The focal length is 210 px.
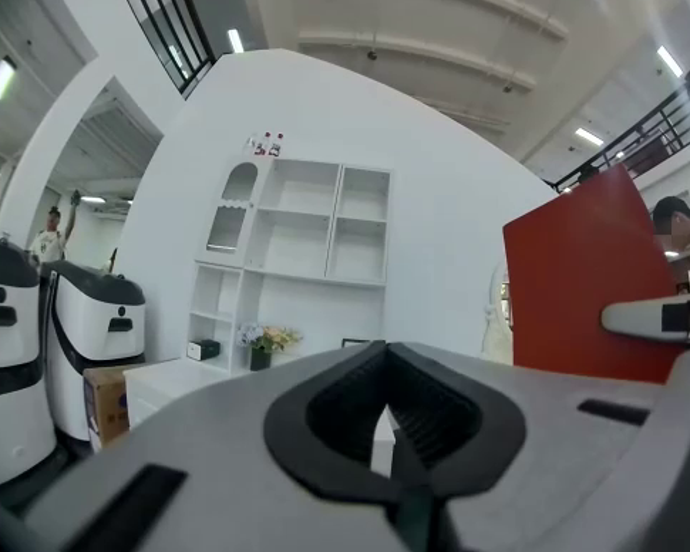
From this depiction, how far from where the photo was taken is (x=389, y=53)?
304.5 cm

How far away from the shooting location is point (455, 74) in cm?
291.7

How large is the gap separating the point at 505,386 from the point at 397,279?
4.040 feet

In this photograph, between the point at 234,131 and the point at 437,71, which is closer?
the point at 234,131

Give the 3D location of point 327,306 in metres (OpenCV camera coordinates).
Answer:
(-0.098, 0.175, 1.250)

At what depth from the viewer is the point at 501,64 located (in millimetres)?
2347

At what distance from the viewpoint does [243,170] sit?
44.86 inches

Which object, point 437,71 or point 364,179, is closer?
point 364,179

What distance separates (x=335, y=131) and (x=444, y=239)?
3.851ft

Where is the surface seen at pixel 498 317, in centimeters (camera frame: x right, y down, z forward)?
(95.5, 30.3, 115.5)

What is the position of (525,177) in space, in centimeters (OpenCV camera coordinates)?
(162.8, -86.9, 138.4)

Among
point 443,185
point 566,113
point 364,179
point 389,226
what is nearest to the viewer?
point 389,226

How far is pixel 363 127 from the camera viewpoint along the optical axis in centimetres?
145.6

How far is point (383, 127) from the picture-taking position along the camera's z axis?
4.778ft

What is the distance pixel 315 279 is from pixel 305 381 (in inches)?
39.45

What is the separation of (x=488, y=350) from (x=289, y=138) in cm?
204.1

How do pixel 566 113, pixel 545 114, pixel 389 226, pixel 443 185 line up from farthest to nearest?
pixel 545 114 > pixel 566 113 > pixel 443 185 > pixel 389 226

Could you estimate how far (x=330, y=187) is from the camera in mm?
1359

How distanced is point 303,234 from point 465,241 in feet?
3.534

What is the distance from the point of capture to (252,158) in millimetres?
1142

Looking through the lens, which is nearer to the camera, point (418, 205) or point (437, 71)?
point (418, 205)

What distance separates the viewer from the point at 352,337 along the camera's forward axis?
3.998 feet

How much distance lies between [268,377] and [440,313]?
1304 millimetres
